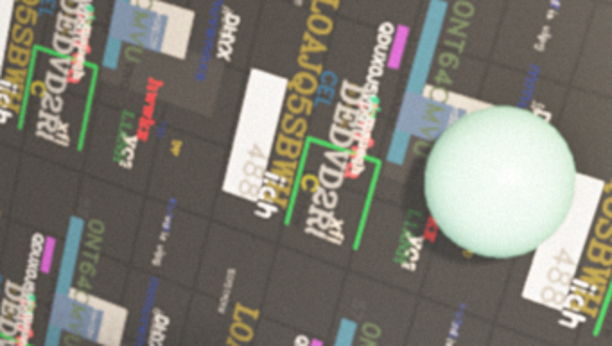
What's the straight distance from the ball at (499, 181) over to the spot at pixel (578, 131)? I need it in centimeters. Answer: About 7.5 centimeters
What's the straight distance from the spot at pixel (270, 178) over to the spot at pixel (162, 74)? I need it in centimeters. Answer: About 8.4 centimeters
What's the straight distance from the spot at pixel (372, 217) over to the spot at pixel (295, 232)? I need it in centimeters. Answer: About 4.5 centimeters
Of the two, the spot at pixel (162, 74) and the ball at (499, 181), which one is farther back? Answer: The spot at pixel (162, 74)
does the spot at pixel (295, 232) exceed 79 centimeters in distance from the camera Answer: No
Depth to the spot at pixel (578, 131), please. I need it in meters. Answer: About 0.391 meters
